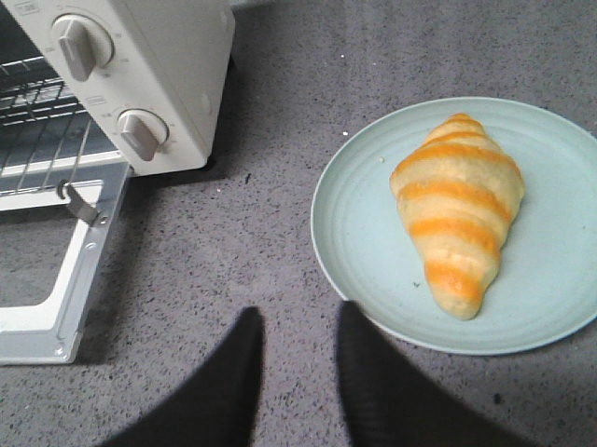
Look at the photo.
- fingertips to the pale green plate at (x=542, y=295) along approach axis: 14.2 cm
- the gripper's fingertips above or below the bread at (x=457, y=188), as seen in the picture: below
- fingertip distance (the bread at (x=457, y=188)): 19.8 cm
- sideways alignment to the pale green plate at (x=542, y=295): 14.6 cm right
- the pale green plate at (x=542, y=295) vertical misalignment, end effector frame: 7.3 cm down
